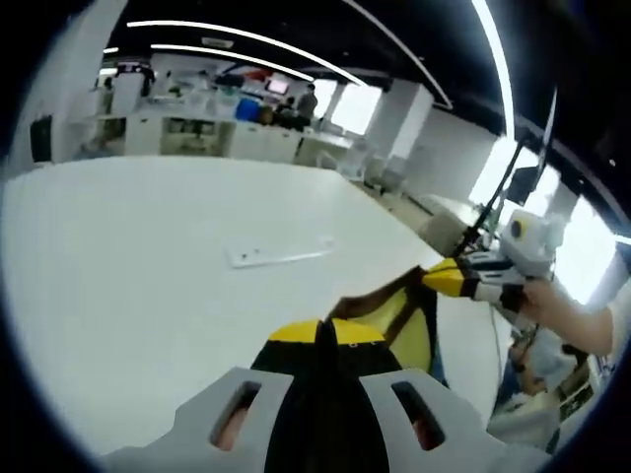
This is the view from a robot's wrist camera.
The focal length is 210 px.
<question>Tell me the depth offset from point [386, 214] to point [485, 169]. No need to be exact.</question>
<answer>2547 mm</answer>
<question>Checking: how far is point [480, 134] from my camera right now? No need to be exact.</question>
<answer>3367 mm</answer>
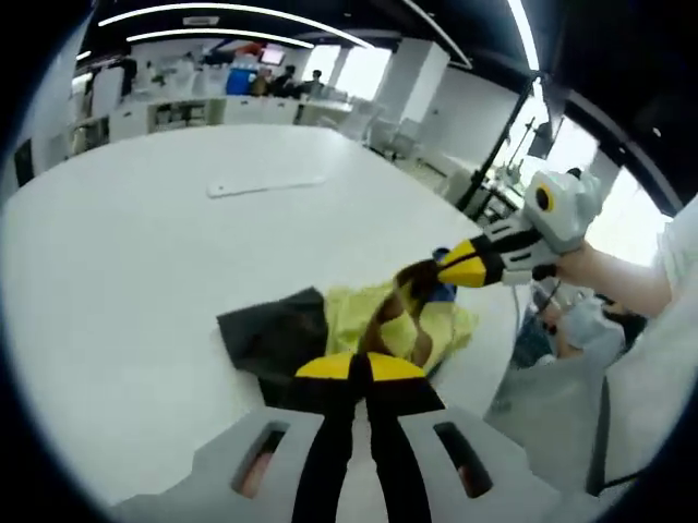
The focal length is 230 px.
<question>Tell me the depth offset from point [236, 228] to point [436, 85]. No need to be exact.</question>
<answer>3134 mm</answer>
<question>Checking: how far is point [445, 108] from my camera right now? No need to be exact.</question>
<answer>4063 mm</answer>
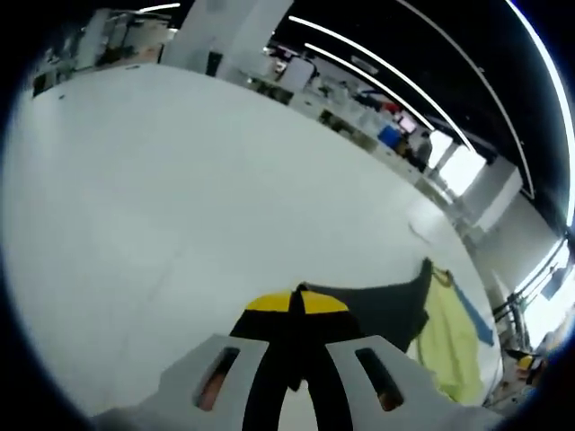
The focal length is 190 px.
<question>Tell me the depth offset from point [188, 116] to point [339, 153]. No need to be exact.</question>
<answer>288 mm</answer>
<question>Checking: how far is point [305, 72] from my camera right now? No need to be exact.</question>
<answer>1792 mm</answer>
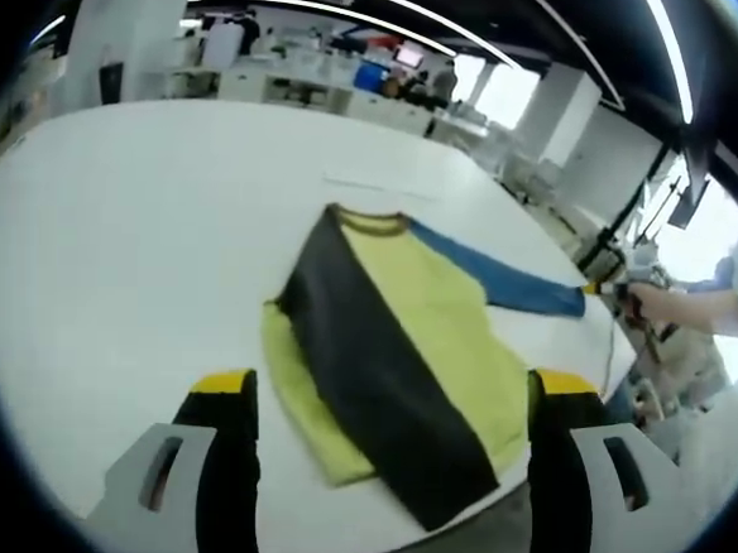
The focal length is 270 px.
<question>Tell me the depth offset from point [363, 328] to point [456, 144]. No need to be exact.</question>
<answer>1829 mm</answer>
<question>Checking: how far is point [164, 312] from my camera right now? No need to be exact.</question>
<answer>221 mm</answer>
